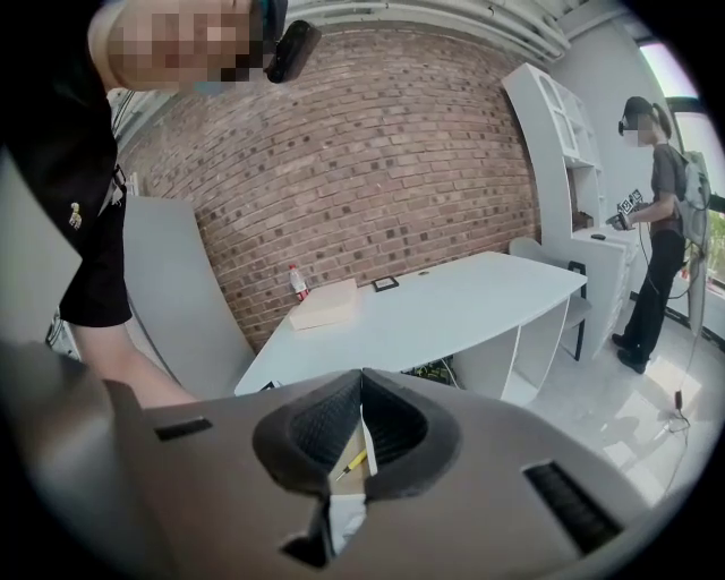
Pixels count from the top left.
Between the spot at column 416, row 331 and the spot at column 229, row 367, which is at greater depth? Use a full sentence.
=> As for the spot at column 416, row 331 and the spot at column 229, row 367, the farther away is the spot at column 229, row 367.
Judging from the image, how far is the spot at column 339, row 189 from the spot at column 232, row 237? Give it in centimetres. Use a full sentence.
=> The Euclidean distance from the spot at column 339, row 189 to the spot at column 232, row 237 measures 64 cm.
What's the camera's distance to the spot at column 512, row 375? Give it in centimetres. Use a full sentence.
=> The depth of the spot at column 512, row 375 is 74 cm.
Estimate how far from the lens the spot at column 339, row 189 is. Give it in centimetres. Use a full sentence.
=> In this image, the depth of the spot at column 339, row 189 is roughly 78 cm.
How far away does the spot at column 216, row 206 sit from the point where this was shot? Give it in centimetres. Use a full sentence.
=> The image puts the spot at column 216, row 206 at a depth of 73 cm.
